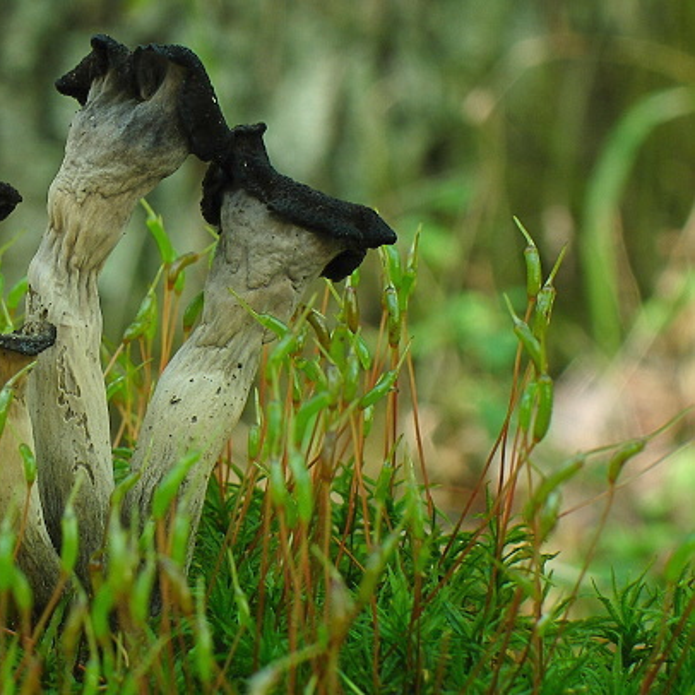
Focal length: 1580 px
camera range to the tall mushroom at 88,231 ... 18.4 cm
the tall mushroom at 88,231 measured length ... 5.7 cm
